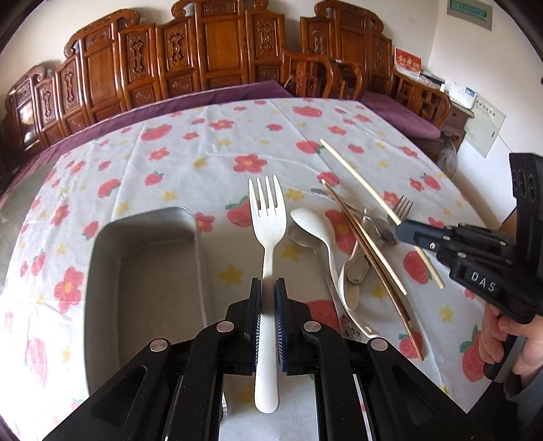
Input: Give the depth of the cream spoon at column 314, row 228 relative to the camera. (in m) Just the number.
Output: 0.227
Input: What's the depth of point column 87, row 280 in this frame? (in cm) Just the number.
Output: 14.5
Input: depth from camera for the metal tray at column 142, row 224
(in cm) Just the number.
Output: 20.9
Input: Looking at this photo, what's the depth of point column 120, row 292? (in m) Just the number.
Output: 0.193
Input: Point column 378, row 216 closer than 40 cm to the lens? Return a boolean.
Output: True
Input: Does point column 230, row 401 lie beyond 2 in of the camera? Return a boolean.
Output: True
